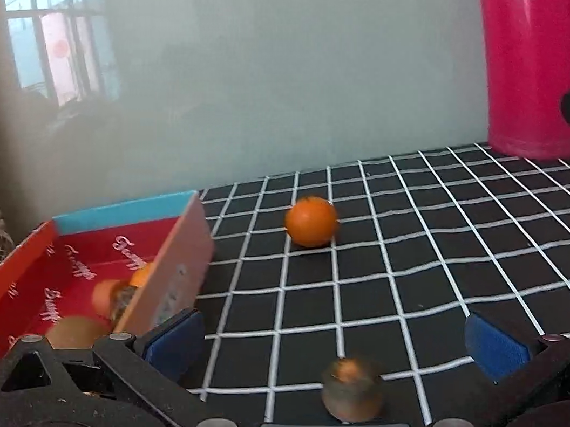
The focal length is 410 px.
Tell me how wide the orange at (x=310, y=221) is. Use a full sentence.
The true width of the orange at (x=310, y=221) is 4.3 centimetres.

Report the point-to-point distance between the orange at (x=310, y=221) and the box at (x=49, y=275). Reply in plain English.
Straight-line distance, the orange at (x=310, y=221) to the box at (x=49, y=275): 25.7 centimetres.

